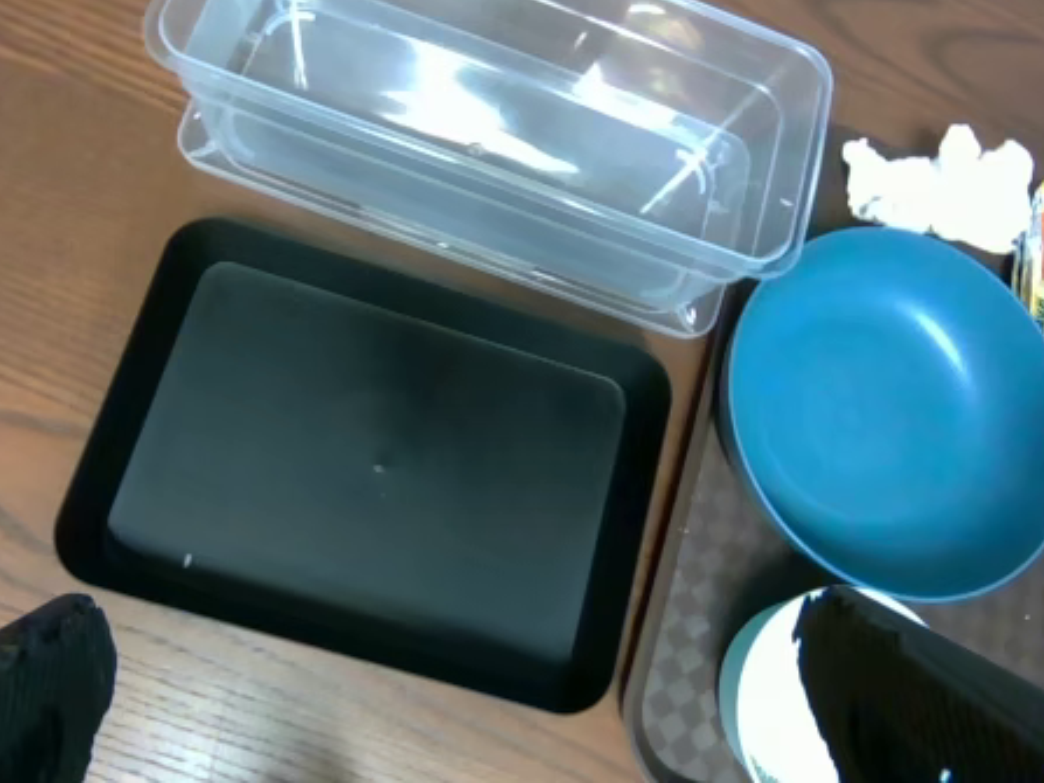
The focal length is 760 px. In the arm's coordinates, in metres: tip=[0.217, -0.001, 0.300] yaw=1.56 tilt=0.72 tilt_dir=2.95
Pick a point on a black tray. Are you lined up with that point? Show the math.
Black tray: at (374, 445)
Spot straight below the gripper: (352, 572)
Offset right in the image ≈ 0.009 m
Offset up in the image ≈ 0.065 m
Image right, in the arm's axes = (cos(yaw), sin(yaw)) = (cos(1.56), sin(1.56)) = (0.011, 1.000)
Image up, in the arm's axes = (-sin(yaw), cos(yaw)) = (-1.000, 0.011)
Move = offset right × image right + offset up × image up = 0.009 × (0.011, 1.000) + 0.065 × (-1.000, 0.011) = (-0.065, 0.010) m
New position = tip + move = (0.217, -0.001) + (-0.065, 0.010) = (0.152, 0.009) m
Length of the move = √((-0.065)² + 0.010²) = 0.066 m
Lined up (within 0.02 m)? 0.066 ≥ 0.02, so no
